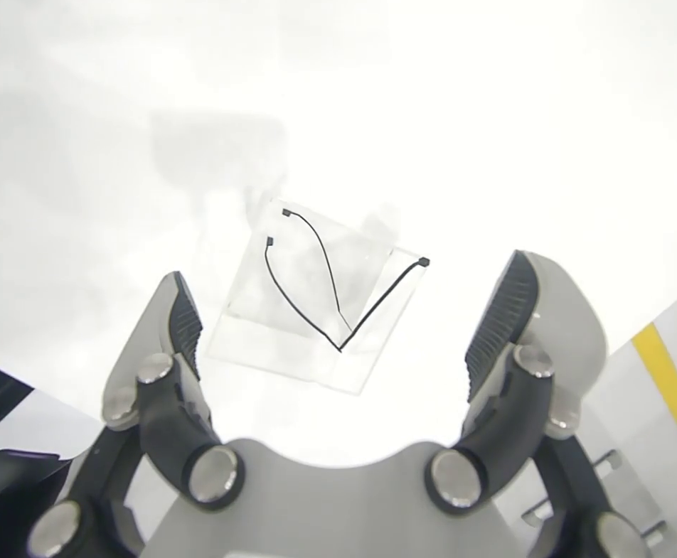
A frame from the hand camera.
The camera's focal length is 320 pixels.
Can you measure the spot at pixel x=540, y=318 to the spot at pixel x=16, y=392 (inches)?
29.9 in
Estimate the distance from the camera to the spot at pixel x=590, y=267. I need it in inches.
It's about 9.6 in away.
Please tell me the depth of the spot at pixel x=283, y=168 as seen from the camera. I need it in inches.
I'd say 7.0 in.
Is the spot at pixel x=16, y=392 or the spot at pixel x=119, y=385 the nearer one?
The spot at pixel x=119, y=385, it seems.
